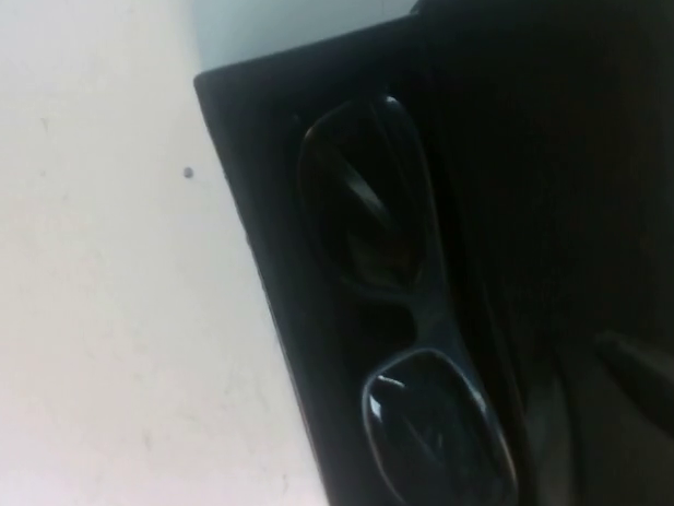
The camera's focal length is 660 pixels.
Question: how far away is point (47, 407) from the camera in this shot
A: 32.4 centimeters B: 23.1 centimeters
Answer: B

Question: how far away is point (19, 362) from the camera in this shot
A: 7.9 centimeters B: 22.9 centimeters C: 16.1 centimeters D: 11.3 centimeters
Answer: B

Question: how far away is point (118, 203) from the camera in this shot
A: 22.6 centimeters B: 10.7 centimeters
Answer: A

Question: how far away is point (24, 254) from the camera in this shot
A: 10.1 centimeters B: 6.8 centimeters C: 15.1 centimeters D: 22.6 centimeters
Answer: D

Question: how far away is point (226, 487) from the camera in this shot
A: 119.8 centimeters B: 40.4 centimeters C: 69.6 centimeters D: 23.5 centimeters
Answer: D

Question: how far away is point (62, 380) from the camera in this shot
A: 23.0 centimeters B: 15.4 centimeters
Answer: A

